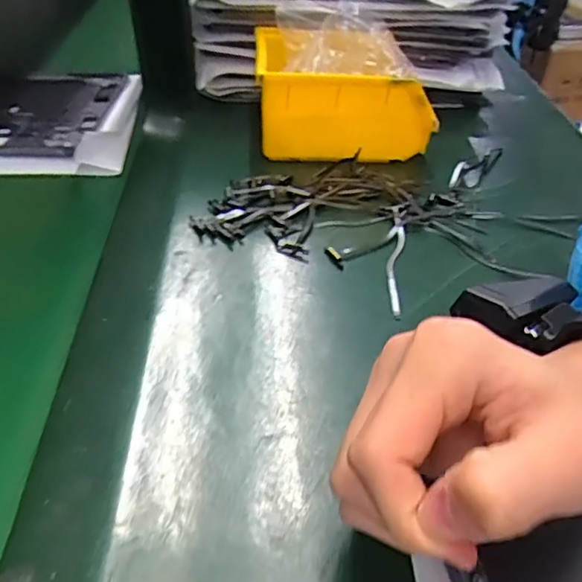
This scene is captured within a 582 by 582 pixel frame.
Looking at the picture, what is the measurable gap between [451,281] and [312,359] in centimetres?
11.0

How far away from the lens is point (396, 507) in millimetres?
183

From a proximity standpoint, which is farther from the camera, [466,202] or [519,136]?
[519,136]

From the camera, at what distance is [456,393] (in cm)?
19.0

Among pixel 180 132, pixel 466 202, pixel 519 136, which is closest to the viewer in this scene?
pixel 466 202

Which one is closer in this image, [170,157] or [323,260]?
[323,260]

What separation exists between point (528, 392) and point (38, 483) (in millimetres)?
195

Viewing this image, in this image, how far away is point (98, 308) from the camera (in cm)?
33.6

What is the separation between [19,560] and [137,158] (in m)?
0.319

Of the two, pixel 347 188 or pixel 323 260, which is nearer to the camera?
pixel 323 260

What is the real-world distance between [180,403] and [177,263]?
0.356ft

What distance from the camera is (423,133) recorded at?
458 mm

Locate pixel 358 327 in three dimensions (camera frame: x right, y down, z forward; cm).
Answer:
(3.8, 2.0, 33.2)

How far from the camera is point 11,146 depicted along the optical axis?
1.574ft

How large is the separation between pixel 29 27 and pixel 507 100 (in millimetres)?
780

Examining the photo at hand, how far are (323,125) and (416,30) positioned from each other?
0.514 ft

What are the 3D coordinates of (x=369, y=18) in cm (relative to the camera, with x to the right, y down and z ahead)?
(6.5, -22.5, 49.0)

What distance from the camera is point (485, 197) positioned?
44.6 centimetres

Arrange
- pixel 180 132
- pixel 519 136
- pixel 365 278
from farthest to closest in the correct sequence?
pixel 519 136 → pixel 180 132 → pixel 365 278

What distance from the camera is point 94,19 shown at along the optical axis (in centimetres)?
88.5

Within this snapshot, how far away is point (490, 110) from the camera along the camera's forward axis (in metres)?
0.569

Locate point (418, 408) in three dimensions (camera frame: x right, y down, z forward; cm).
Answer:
(4.0, 3.7, 18.8)

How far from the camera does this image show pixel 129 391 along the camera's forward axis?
0.936 feet
